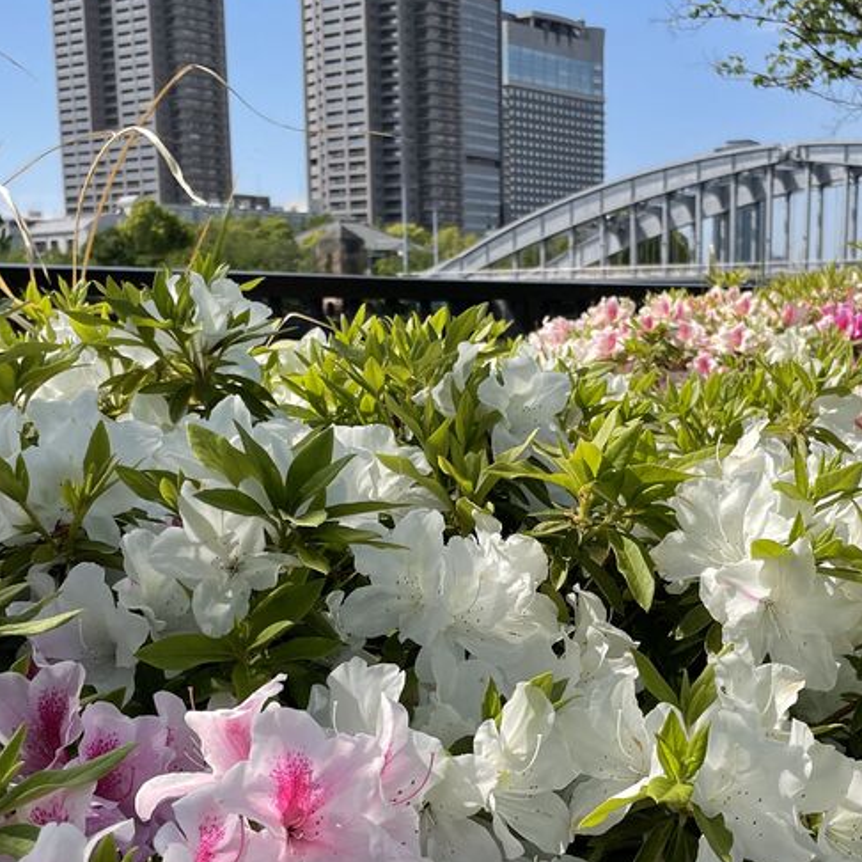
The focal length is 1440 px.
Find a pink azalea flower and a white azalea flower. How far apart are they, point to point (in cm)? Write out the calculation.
Pink azalea flower: pixel (313, 806), depth ≈ 56.5 cm
White azalea flower: pixel (456, 596), depth ≈ 60.0 cm
Gap across the image ≈ 9.4 cm
Depth gap = 60.0 - 56.5 = 3.5 cm
Total distance = sqrt(gap across the image^2 + depth gap^2) = sqrt(9.4^2 + 3.5^2) = 10.0 cm
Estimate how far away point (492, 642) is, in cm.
60.1
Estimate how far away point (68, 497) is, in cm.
60.1
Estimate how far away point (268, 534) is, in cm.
59.9
